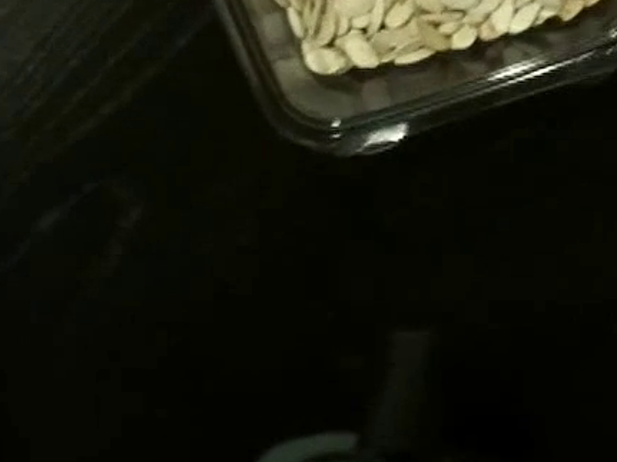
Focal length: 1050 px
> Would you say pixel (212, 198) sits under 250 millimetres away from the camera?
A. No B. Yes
A. No
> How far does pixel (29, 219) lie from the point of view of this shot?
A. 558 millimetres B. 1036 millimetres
A. 558 millimetres
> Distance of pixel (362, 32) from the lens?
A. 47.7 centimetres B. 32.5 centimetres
A. 47.7 centimetres
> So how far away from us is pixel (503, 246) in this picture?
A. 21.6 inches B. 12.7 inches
A. 21.6 inches
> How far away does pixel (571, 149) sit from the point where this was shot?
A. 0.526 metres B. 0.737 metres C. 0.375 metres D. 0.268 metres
A. 0.526 metres
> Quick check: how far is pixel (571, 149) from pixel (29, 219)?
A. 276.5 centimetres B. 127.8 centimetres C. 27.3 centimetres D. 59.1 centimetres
C. 27.3 centimetres
